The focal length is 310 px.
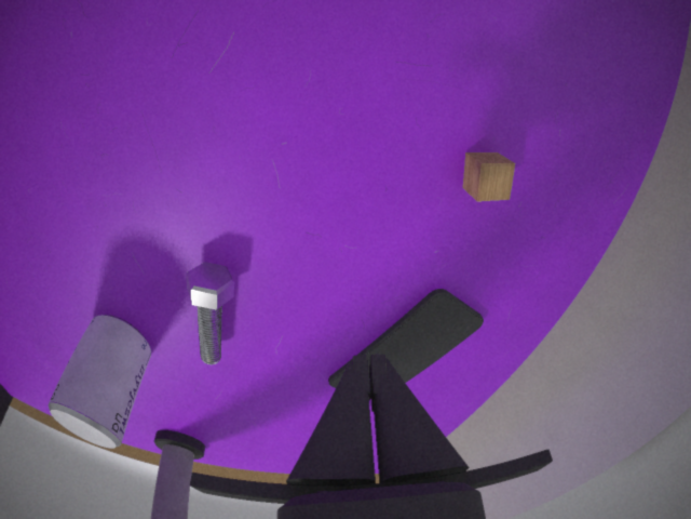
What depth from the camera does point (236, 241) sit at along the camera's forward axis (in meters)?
0.202

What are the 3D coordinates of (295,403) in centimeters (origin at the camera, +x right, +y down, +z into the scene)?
(-5.9, 17.1, 33.3)

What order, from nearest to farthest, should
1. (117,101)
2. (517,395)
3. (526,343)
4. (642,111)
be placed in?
(117,101), (642,111), (526,343), (517,395)

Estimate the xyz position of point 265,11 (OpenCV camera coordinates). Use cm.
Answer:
(-4.3, -13.1, 12.1)

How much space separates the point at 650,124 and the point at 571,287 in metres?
0.188

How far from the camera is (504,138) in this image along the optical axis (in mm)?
173

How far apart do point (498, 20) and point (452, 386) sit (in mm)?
373

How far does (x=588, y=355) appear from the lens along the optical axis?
0.355 m

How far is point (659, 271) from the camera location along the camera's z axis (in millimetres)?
256

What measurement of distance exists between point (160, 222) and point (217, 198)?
0.049 metres

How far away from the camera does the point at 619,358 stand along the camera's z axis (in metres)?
0.298

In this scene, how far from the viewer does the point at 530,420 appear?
17.13 inches

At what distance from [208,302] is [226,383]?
0.158m

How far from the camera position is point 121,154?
15.5 cm

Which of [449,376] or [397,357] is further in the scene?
[449,376]

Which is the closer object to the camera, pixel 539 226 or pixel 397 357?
pixel 539 226

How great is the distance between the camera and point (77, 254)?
7.54 inches

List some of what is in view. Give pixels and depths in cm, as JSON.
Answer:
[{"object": "phone", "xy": [422, 334], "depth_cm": 26.3}, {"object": "block", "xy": [488, 176], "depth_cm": 16.3}, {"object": "can", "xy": [102, 381], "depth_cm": 18.1}, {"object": "bolt", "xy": [212, 294], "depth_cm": 18.7}]
